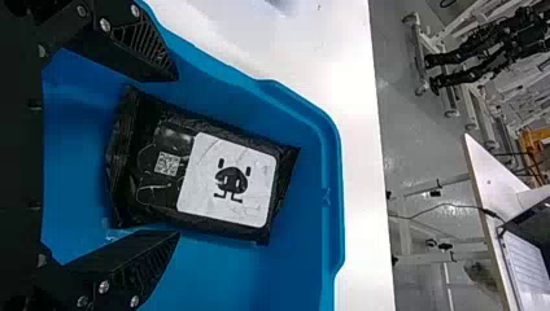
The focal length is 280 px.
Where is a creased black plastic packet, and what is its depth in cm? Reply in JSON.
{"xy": [199, 175], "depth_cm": 19.1}
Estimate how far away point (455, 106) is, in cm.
306.9
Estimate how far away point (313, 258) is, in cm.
19.8
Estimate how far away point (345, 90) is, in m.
0.415
